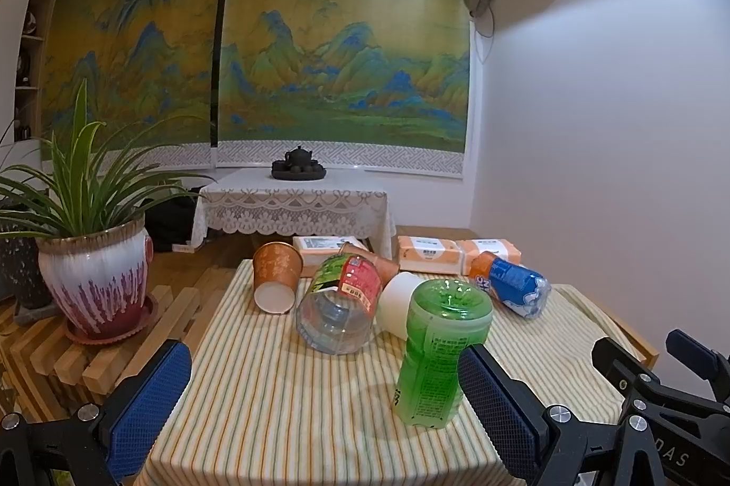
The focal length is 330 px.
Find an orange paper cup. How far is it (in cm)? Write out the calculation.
Location: (276, 275)
Edges: (253, 278), (300, 278)
Size in pixels = 300 - 253 = 47 px
Physical size ≈ 6.1 cm
Distance = focal length * physical size / size in pixels = 330 * 6.1 / 47 = 42.8 cm
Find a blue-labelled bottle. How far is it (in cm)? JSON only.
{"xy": [514, 283], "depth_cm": 41.1}
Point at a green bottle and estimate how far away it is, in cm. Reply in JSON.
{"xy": [437, 352], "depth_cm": 21.6}
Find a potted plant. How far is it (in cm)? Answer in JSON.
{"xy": [94, 278], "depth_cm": 29.4}
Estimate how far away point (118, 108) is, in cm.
163.1
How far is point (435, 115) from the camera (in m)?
1.74
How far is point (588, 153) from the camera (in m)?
0.88
